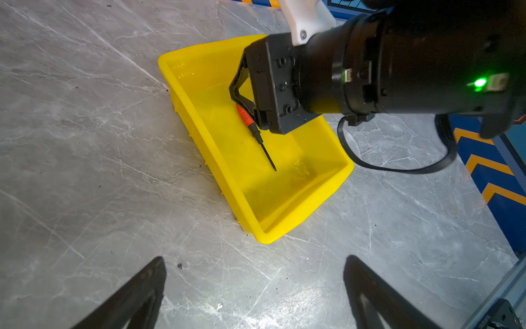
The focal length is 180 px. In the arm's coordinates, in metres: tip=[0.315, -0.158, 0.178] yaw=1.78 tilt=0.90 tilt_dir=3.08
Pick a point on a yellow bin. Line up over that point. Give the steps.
Yellow bin: pixel (272, 199)
Spot straight below the gripper: (214, 253)
Offset right in the picture ≈ 0.083 m
Offset up in the picture ≈ 0.068 m
Picture right, in the arm's axes = (cos(yaw), sin(yaw)) = (cos(1.78), sin(1.78)) = (-0.208, 0.978)
Picture up, in the arm's axes = (-sin(yaw), cos(yaw)) = (-0.978, -0.208)
Move = offset right · picture right + offset up · picture up = 0.083 · (-0.208, 0.978) + 0.068 · (-0.978, -0.208) = (-0.084, 0.067) m
Target = tip + move = (0.315, -0.158) + (-0.084, 0.067) = (0.231, -0.091) m
Distance to move = √((-0.084)² + 0.067²) = 0.107 m
Lined up already (within 0.02 m)? 0.107 ≥ 0.02, so no
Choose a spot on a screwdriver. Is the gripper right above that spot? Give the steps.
Screwdriver: pixel (260, 141)
Spot straight below the gripper: (214, 253)
Offset right in the picture ≈ 0.059 m
Offset up in the picture ≈ 0.155 m
Picture right, in the arm's axes = (cos(yaw), sin(yaw)) = (cos(1.78), sin(1.78)) = (-0.208, 0.978)
Picture up, in the arm's axes = (-sin(yaw), cos(yaw)) = (-0.978, -0.208)
Move = offset right · picture right + offset up · picture up = 0.059 · (-0.208, 0.978) + 0.155 · (-0.978, -0.208) = (-0.164, 0.025) m
Target = tip + move = (0.315, -0.158) + (-0.164, 0.025) = (0.151, -0.133) m
Distance to move = √((-0.164)² + 0.025²) = 0.166 m
Lined up (within 0.02 m)? 0.166 ≥ 0.02, so no
